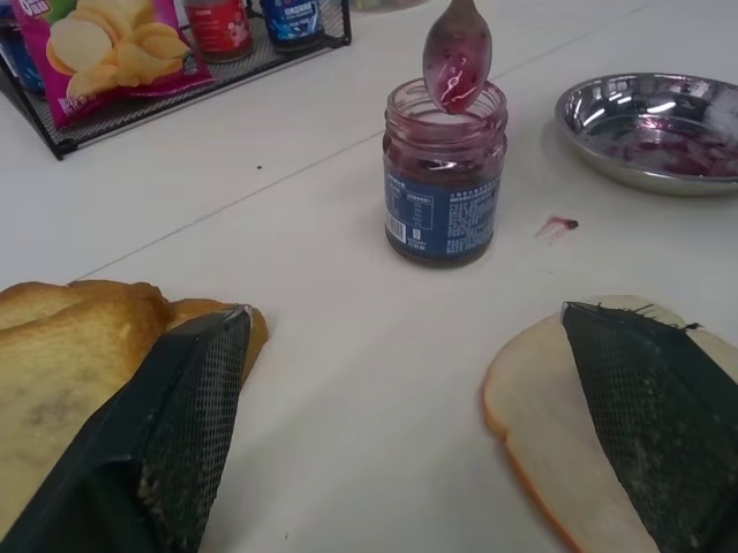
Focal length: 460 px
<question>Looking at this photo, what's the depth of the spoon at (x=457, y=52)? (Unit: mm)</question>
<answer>The spoon at (x=457, y=52) sits about 177 mm away.</answer>
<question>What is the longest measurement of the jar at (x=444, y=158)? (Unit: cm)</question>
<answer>I'd say 7.4 cm.</answer>
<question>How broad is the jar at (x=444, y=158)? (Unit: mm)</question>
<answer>Somewhere near 51 mm.</answer>
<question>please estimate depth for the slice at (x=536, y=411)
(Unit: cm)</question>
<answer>It's about 16.3 cm away.</answer>
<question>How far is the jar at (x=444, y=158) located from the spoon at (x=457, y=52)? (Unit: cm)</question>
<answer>Approximately 4.1 cm.</answer>
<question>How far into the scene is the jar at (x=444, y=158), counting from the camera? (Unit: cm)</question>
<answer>Its depth is about 18.8 cm.</answer>
